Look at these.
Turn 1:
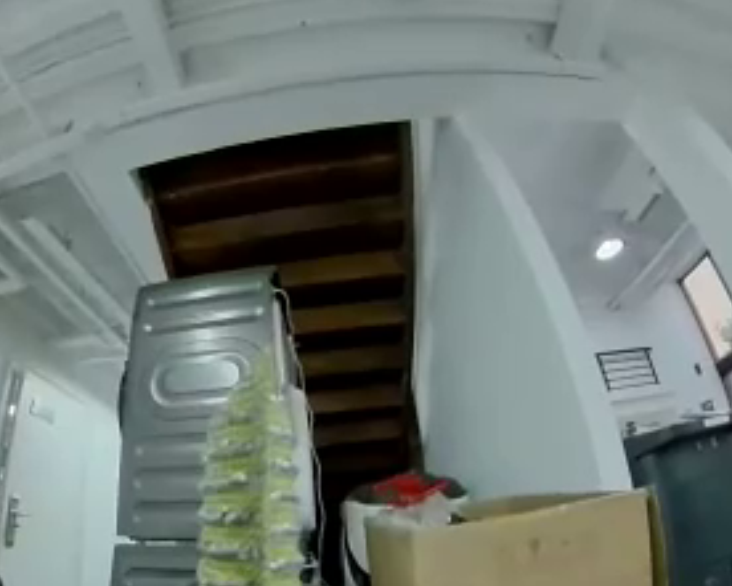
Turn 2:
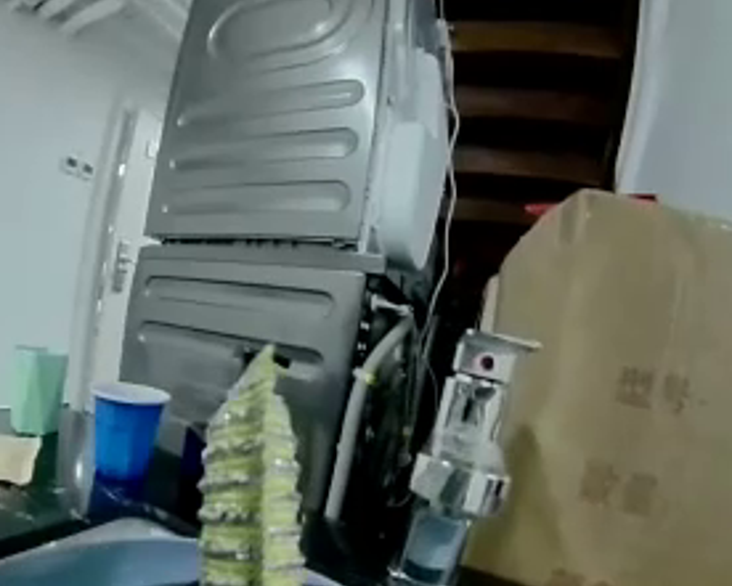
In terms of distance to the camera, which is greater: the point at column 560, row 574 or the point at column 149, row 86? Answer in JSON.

{"value": "point at column 149, row 86"}

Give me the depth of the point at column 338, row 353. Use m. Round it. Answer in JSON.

{"value_m": 0.6}

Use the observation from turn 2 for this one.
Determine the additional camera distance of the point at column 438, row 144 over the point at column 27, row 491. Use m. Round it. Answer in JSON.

{"value_m": 0.6}

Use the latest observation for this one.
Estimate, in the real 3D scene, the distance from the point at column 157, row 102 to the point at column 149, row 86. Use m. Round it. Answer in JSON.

{"value_m": 0.1}

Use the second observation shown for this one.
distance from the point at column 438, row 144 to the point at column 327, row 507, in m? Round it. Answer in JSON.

{"value_m": 0.7}

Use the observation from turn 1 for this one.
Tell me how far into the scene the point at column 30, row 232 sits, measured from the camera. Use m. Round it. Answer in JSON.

{"value_m": 1.5}

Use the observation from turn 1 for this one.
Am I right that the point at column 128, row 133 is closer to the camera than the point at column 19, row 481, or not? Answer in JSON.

{"value": true}

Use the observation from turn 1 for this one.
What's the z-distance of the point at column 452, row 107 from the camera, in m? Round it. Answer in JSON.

{"value_m": 1.7}

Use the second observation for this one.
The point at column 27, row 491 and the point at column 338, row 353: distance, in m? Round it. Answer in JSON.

{"value_m": 0.5}

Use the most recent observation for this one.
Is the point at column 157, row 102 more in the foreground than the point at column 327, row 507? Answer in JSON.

{"value": false}

